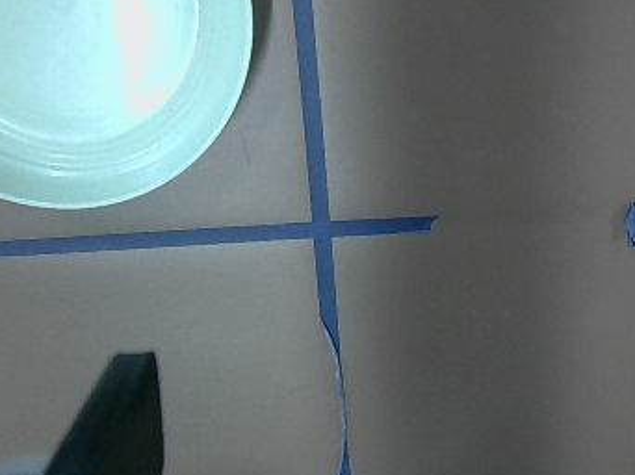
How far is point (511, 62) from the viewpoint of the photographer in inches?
16.91

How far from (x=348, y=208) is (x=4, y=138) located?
182mm

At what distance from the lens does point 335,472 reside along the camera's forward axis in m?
0.551

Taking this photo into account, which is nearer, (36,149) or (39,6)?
(39,6)

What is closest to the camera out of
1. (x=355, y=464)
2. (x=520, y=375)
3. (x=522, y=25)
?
(x=522, y=25)

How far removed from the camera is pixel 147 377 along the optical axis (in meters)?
0.139

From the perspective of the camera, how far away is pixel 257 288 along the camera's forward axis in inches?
19.52

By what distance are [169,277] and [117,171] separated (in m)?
0.074

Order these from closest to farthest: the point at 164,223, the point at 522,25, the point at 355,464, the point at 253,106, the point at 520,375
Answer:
the point at 522,25
the point at 253,106
the point at 164,223
the point at 520,375
the point at 355,464

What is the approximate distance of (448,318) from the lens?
1.634ft

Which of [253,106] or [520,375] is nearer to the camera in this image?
[253,106]

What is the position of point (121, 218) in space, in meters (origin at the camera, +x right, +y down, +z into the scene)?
(-0.107, -0.011, 0.481)

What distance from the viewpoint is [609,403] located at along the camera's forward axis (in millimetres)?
518

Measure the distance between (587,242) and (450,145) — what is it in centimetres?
9.6

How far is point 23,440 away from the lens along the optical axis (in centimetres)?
55.2

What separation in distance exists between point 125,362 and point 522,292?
0.376 meters

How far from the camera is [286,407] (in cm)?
53.1

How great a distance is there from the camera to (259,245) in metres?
0.484

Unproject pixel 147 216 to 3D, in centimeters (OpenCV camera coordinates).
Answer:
(-9.3, -1.2, 47.9)

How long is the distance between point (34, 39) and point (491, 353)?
303 millimetres

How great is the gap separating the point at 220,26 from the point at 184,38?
0.81 inches

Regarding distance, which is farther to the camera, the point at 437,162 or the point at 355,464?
the point at 355,464

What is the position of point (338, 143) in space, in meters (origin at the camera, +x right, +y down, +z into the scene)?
(0.011, -0.049, 0.455)
